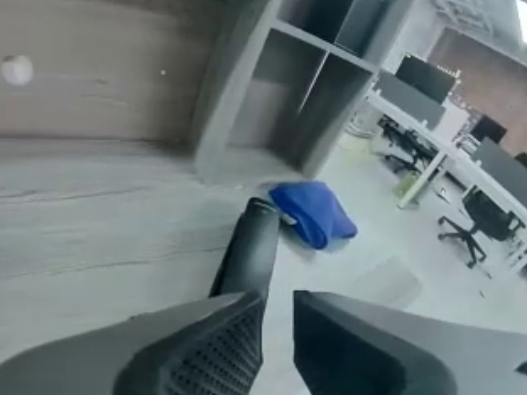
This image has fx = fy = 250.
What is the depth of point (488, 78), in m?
3.514
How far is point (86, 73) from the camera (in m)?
0.330
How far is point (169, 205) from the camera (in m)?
0.356
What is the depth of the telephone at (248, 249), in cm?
30.2
